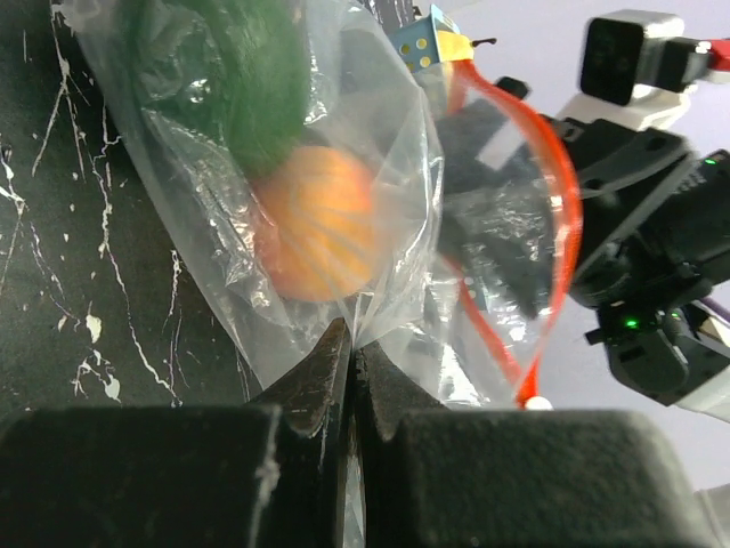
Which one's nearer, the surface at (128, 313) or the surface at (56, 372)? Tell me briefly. The surface at (56, 372), I think.
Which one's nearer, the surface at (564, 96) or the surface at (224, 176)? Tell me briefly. The surface at (224, 176), I think.
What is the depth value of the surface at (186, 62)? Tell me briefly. About 16.0 cm from the camera.
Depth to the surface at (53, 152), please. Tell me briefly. 14.3 cm, roughly.
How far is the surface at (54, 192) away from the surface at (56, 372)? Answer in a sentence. I get 5.7 cm.
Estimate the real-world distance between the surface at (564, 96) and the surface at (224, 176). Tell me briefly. Close to 73.3 cm.
